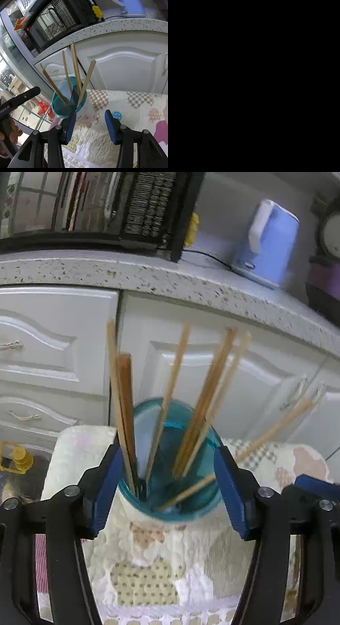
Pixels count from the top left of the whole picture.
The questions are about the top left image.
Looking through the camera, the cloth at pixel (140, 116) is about 8 in away.
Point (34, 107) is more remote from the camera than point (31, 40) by 38 in.
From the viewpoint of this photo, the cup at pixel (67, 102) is 11 in away.
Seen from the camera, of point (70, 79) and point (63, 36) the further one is point (63, 36).
